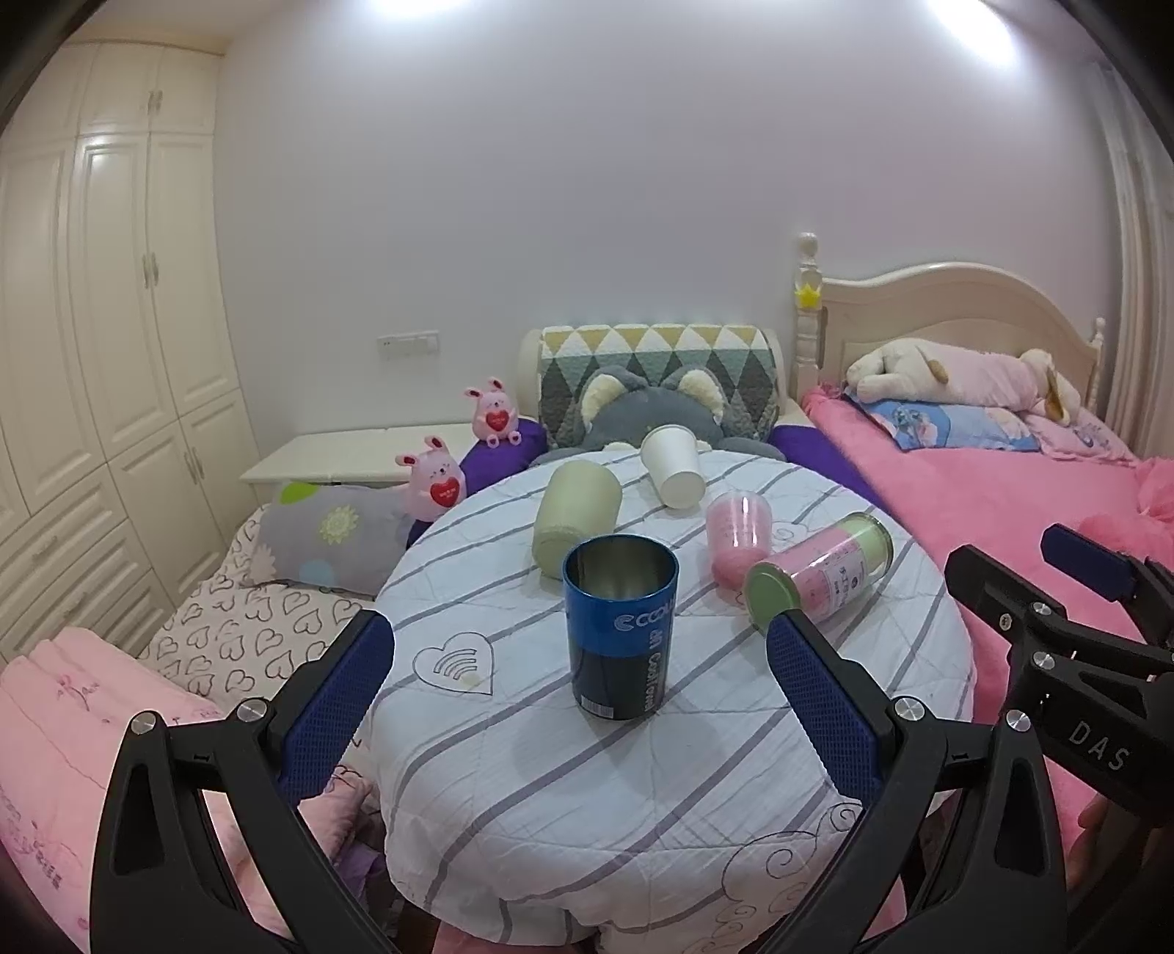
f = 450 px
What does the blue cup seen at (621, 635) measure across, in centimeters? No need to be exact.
6 cm
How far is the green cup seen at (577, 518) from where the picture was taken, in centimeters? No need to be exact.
39 cm
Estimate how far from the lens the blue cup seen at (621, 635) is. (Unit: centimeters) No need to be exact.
23 cm
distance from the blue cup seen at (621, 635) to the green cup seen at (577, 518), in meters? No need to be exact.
0.17 m
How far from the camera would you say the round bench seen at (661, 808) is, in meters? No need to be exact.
0.21 m
